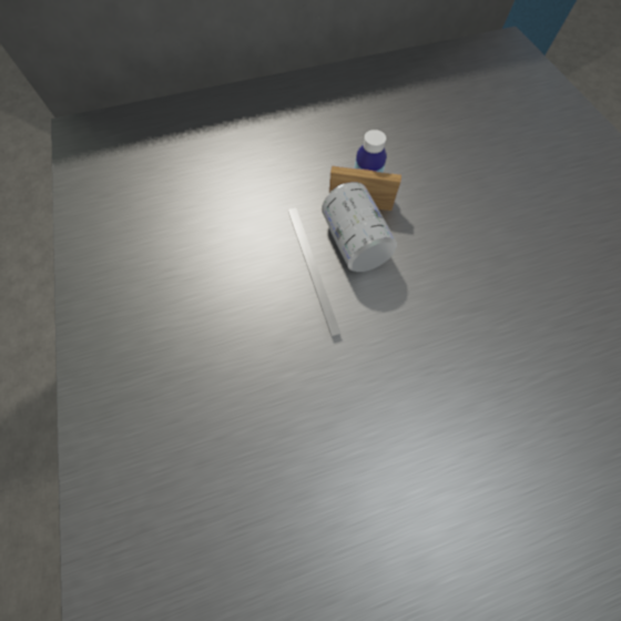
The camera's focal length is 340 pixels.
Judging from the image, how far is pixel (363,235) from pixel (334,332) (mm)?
133
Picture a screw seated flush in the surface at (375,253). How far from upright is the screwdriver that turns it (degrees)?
90
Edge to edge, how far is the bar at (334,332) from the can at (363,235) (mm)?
36
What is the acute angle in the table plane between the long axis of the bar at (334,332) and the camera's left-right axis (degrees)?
73
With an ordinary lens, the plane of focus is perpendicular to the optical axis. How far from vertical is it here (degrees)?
66
